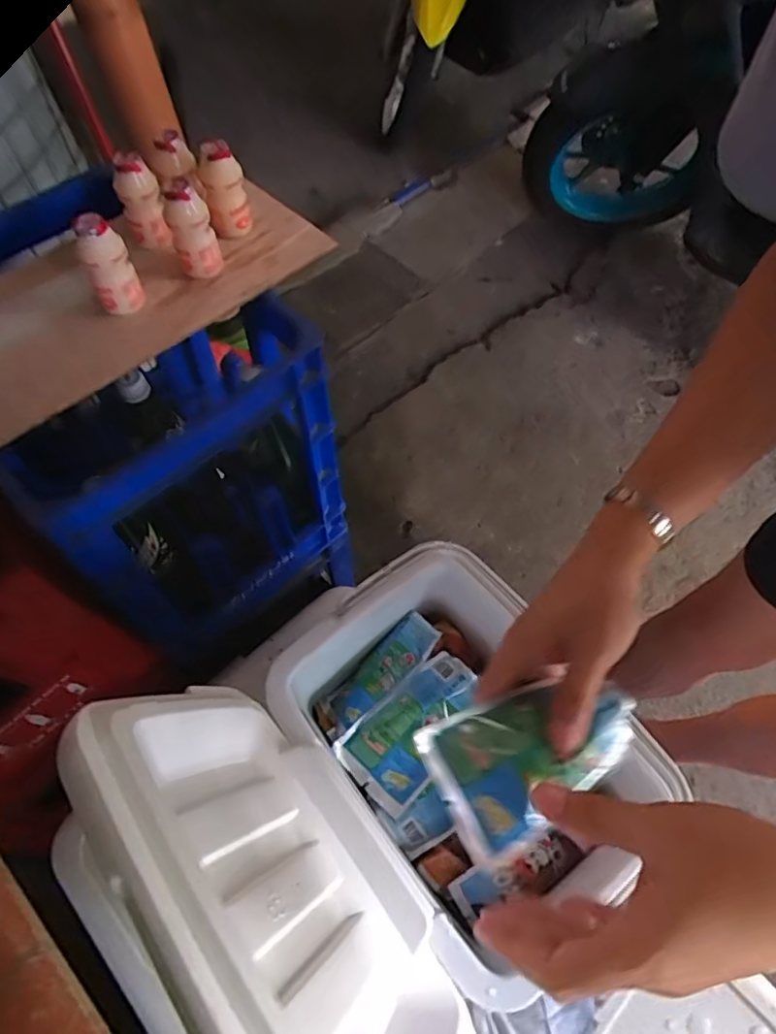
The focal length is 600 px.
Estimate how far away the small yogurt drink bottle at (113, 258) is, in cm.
53.2
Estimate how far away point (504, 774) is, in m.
0.34
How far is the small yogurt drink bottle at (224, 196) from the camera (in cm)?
59.2
